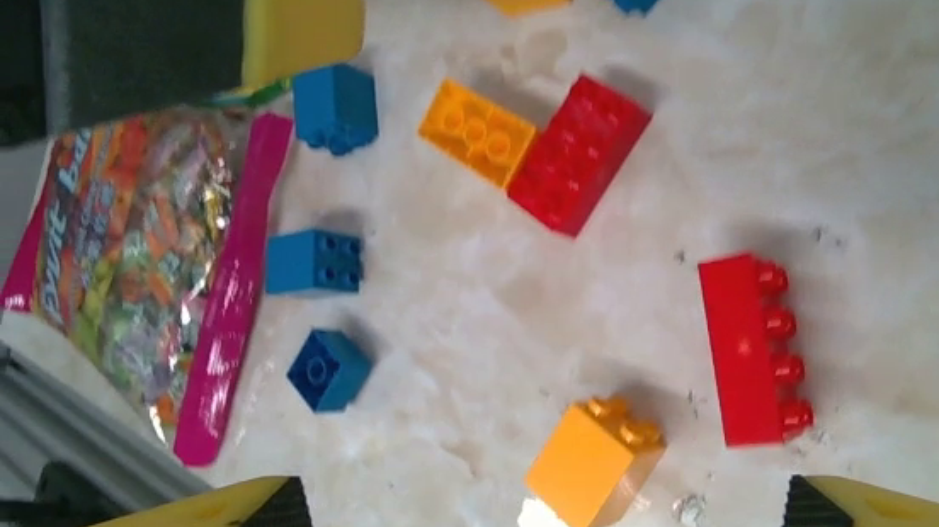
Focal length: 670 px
Query: If the camera faces along -z, as in OpenGL, which would have the larger z coordinate, the long red lego near <751, 327> or the small blue brick near <334, 96>?
Result: the long red lego
Query: Pulling a string tight with the orange lego near <603, 453> as the anchor and the long red lego near <751, 327> as the far end, which way does it stretch in the image, right or left?
Result: right
Query: If the orange lego near <603, 453> were picked up and set down right beside the small blue brick near <334, 96>, would it have moved mostly away from the camera or toward the camera?
Result: away from the camera
Query: Which horizontal direction in the image must a gripper holding the long red lego near <751, 327> go to deliver it to the orange lego near <603, 453>, left or right?
Result: left
